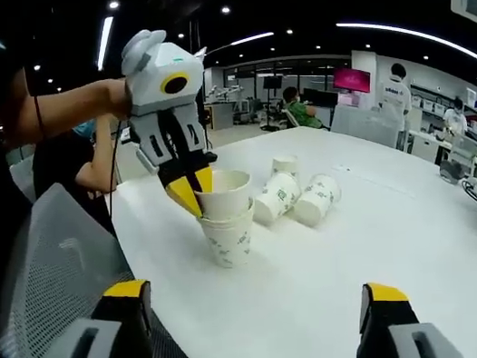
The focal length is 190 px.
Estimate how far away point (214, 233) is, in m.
0.21
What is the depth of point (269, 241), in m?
0.30
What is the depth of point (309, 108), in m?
2.07
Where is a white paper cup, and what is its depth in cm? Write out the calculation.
Position in the image: (227, 202)
Opposite edges: (196, 195), (250, 195)
Size in the image = 250 - 196 = 54 px
Physical size: about 5.8 cm
Distance from the camera = focal length * physical size / size in the image = 190 * 5.8 / 54 = 20.4 cm
